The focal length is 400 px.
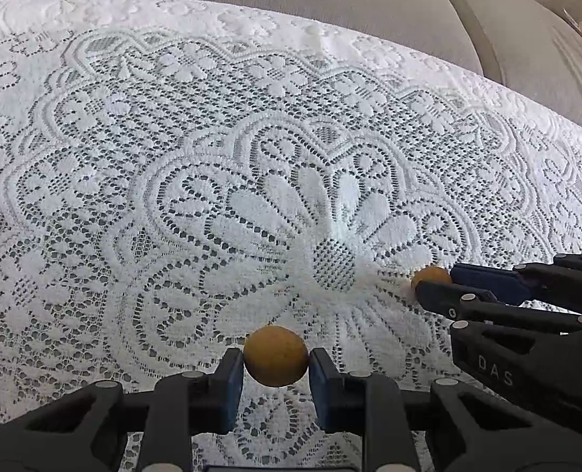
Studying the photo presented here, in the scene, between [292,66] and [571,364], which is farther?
[292,66]

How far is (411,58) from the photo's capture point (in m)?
0.40

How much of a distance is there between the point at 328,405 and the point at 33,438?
7.5 centimetres

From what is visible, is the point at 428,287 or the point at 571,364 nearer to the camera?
the point at 571,364

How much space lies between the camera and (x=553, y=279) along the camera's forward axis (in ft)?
0.56

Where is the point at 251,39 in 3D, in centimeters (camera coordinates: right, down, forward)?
(-3.5, -18.4, 33.8)

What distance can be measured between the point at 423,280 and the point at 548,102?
49.2 cm

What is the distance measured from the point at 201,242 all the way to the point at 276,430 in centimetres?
11.1

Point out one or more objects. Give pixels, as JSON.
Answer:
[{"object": "white lace tablecloth", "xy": [64, 174]}]

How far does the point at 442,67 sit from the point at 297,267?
0.33 meters

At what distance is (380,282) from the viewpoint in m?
0.24

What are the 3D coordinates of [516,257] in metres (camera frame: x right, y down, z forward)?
(0.183, 0.014, 0.285)

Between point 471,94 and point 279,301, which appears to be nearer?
point 279,301

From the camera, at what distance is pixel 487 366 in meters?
0.13

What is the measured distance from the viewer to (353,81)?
0.34m

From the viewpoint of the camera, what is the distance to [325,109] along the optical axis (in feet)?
1.01

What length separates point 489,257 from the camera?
276 millimetres

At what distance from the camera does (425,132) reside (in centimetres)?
33.0
